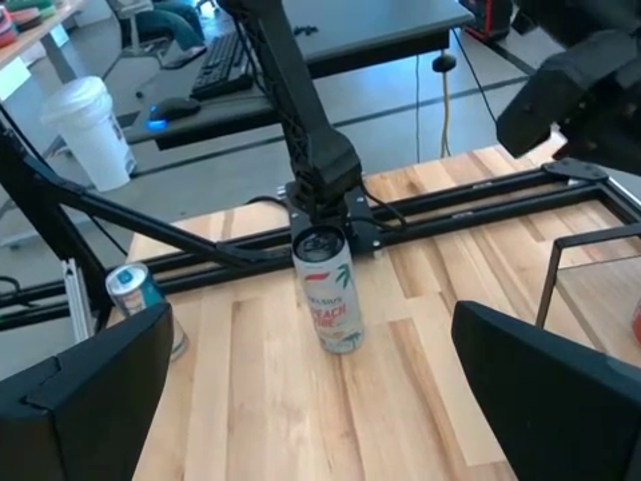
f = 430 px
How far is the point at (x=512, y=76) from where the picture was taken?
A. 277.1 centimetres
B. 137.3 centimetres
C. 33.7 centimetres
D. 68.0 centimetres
A. 277.1 centimetres
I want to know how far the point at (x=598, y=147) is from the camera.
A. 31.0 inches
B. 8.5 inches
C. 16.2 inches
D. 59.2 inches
B. 8.5 inches
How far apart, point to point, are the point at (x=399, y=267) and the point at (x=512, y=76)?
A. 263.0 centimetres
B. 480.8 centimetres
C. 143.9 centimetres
A. 263.0 centimetres
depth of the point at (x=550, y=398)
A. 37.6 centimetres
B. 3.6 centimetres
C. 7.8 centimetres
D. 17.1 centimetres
C. 7.8 centimetres
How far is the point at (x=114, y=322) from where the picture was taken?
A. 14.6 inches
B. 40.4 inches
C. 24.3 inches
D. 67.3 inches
C. 24.3 inches
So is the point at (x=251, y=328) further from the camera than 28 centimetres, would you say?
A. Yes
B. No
A. Yes
